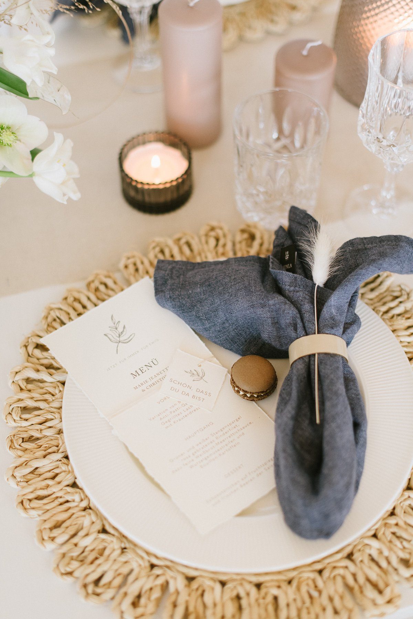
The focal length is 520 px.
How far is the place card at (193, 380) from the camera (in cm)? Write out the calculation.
Opposite edges: (167, 369), (220, 390)
Physical span ≈ 6.1 cm
Apparent span = √((220 − 167)² + (390 − 369)²) = 57 px
Distance = focal length × physical span ÷ apparent span = 520 × 6.1 ÷ 57 = 55.6 cm
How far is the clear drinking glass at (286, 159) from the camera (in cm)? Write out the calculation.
Opposite edges: (275, 88), (275, 229)
Physical span ≈ 20.2 cm
Apparent span = 229 − 88 = 141 px
Distance = focal length × physical span ÷ apparent span = 520 × 20.2 ÷ 141 = 74.5 cm
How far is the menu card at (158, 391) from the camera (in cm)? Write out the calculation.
Opposite edges: (94, 307), (254, 500)
Physical span ≈ 26.0 cm
Apparent span = √((254 − 94)² + (500 − 307)²) = 251 px
Distance = focal length × physical span ÷ apparent span = 520 × 26.0 ÷ 251 = 53.9 cm
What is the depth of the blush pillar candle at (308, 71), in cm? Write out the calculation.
Opposite edges: (328, 46), (328, 113)
Physical span ≈ 9.8 cm
Apparent span = 113 − 46 = 67 px
Distance = focal length × physical span ÷ apparent span = 520 × 9.8 ÷ 67 = 76.1 cm
